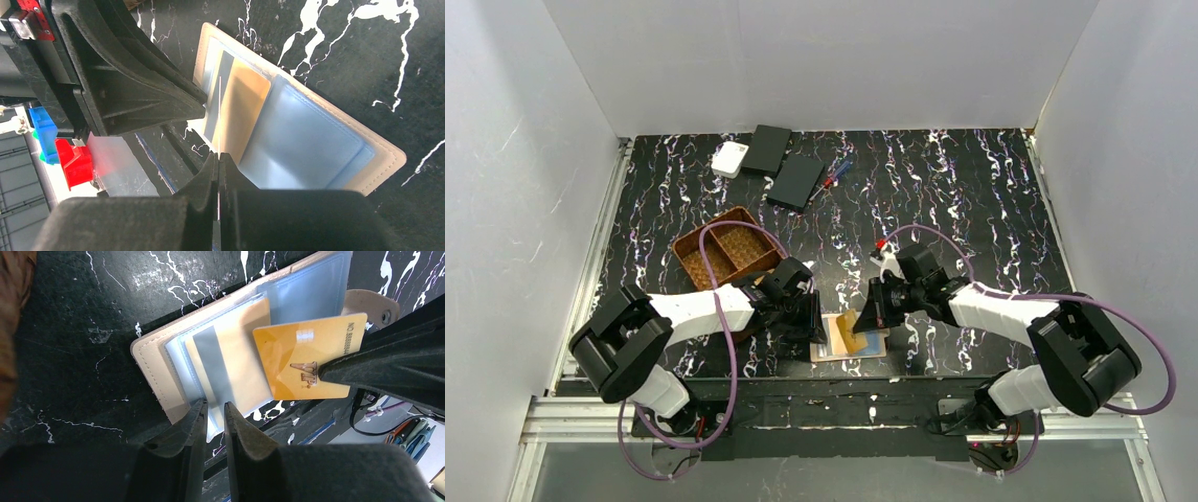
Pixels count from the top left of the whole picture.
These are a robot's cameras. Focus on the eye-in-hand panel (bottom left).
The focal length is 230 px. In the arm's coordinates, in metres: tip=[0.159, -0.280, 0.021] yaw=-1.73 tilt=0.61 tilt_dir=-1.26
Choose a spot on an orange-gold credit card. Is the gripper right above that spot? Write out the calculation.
Orange-gold credit card: pixel (307, 361)
Spot straight below the gripper: (212, 403)
Error right in the image ≈ 0.052 m
Error up in the image ≈ 0.030 m
Image right, in the arm's axes = (cos(yaw), sin(yaw)) = (cos(-1.73), sin(-1.73)) = (-0.159, -0.987)
Image up, in the arm's axes = (-sin(yaw), cos(yaw)) = (0.987, -0.159)
Move = error right × image right + error up × image up = 0.052 × (-0.159, -0.987) + 0.030 × (0.987, -0.159) = (0.021, -0.056) m
Target = tip + move = (0.159, -0.280) + (0.021, -0.056) = (0.180, -0.336) m
Distance to move = √(0.021² + (-0.056)²) = 0.060 m
Lined up (within 0.02 m)? 0.060 ≥ 0.02, so no
